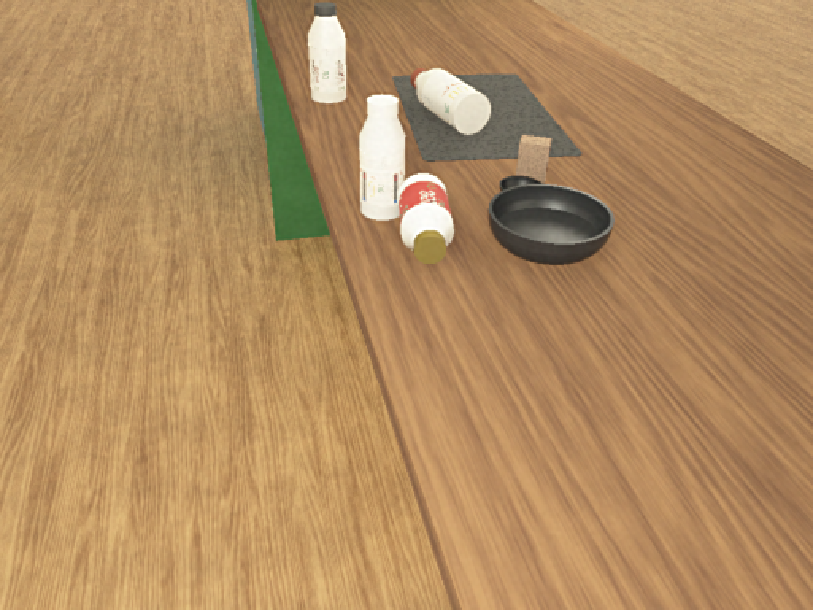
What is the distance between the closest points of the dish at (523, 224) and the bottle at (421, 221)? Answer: about 0.038 meters
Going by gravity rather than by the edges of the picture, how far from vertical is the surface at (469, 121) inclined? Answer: about 0°
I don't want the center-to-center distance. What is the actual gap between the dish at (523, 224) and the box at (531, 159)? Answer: about 0.059 meters
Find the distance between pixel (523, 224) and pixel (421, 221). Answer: about 0.129 meters
